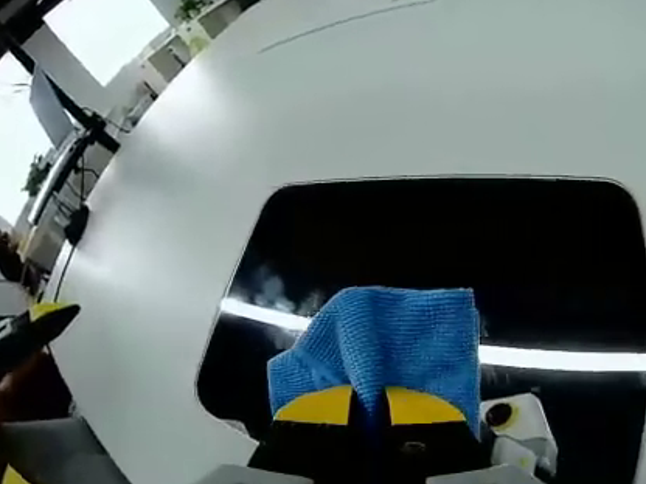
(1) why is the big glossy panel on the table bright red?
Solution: It isn't red, the glossy panel is black.
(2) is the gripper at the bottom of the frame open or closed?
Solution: It's closed, with the fabric pinched between its fingers.
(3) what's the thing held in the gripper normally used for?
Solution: It's a cloth, normally used for wiping and cleaning surfaces.
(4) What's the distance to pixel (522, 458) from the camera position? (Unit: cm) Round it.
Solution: 8
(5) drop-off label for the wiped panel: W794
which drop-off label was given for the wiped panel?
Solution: W794
